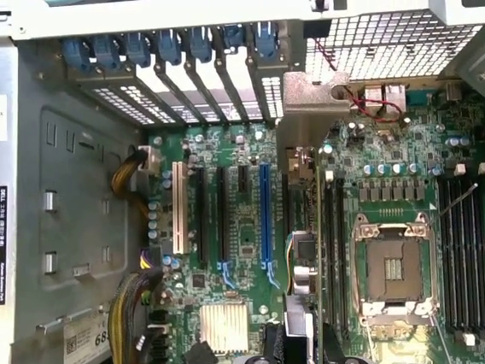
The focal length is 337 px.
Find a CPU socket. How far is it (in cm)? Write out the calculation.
Pixel: (395, 269)
Opposite edges: (393, 223), (395, 320)
Size in the image = √((395 − 393)² + (320 − 223)²) = 97 px
Real size ≈ 8.7 cm
Depth = focal length × real size ÷ size in the image = 337 × 8.7 ÷ 97 = 30.2 cm
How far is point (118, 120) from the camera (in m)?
0.292
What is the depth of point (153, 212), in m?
0.320
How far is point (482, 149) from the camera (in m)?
0.307
